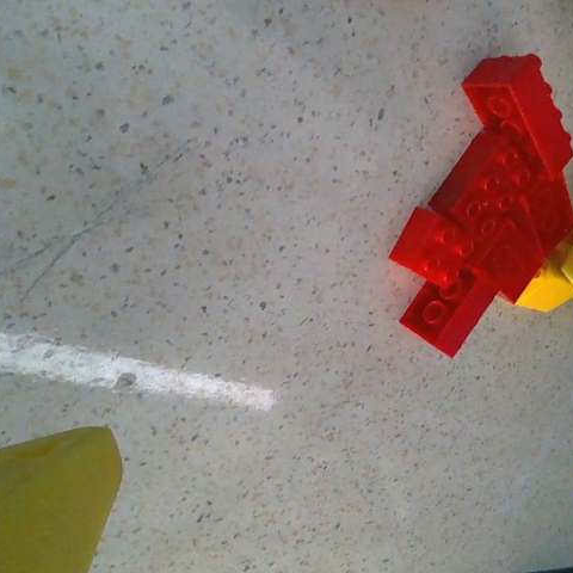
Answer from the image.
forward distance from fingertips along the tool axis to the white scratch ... 78 mm.
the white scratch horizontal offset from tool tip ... 122 mm left.
